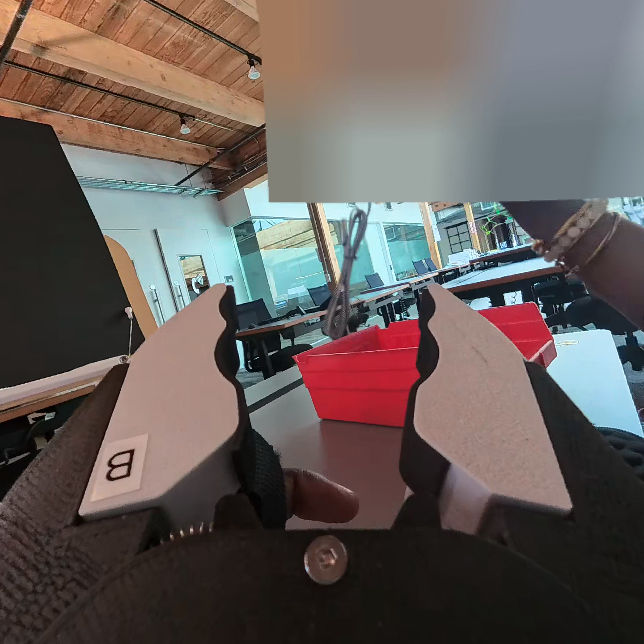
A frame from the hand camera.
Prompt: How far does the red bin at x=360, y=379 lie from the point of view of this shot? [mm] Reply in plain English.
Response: The distance from the camera to the red bin at x=360, y=379 comes out to 459 mm.

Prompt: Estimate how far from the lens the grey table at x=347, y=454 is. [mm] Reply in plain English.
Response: The distance between the lens and the grey table at x=347, y=454 is 410 mm.

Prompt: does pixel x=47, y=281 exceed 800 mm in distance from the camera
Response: No

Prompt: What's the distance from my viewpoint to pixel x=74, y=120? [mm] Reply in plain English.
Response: The camera sees pixel x=74, y=120 at a depth of 3962 mm.

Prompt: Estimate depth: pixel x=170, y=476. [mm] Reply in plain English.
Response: Measured from the camera, pixel x=170, y=476 is 68 mm away.

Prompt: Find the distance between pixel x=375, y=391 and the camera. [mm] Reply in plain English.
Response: Pixel x=375, y=391 lies at roughly 447 mm from the camera.

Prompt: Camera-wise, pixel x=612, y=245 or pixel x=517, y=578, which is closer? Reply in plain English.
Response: Of the two, pixel x=612, y=245 and pixel x=517, y=578, the one nearest the camera is pixel x=517, y=578.

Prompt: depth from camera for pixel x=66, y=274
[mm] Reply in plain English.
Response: From the viewpoint of this photo, pixel x=66, y=274 is 540 mm away.

